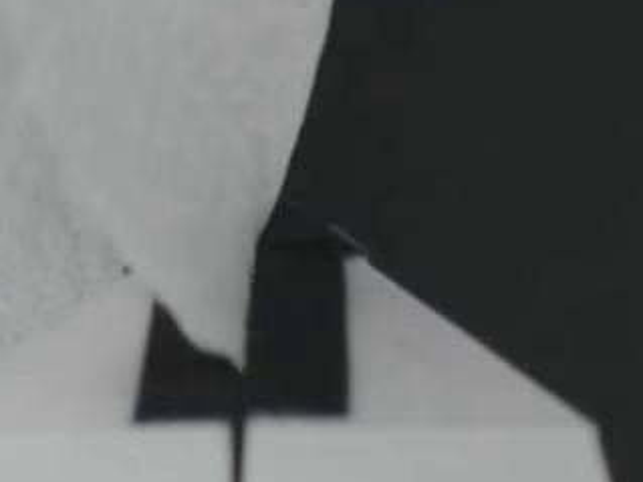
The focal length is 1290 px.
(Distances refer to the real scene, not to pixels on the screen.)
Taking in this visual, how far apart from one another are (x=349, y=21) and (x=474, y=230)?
47 mm

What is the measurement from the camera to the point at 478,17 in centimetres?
25.7

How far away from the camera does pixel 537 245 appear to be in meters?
0.250

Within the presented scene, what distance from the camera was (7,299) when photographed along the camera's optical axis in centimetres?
20.9

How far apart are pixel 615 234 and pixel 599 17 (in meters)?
0.045

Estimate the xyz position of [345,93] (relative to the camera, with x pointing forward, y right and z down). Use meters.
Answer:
(0.245, 0.005, -0.028)

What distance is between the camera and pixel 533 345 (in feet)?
0.804

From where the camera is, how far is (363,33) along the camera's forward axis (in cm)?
24.8

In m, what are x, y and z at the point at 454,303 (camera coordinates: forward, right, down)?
(0.242, 0.025, 0.012)

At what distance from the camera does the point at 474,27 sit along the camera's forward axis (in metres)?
0.256

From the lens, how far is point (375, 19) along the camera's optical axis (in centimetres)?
25.0

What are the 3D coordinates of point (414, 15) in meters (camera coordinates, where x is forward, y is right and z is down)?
(0.253, 0.018, -0.044)

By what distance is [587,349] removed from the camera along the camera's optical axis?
0.815ft

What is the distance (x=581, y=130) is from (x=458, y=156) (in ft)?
0.089

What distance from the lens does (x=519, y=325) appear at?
245 mm
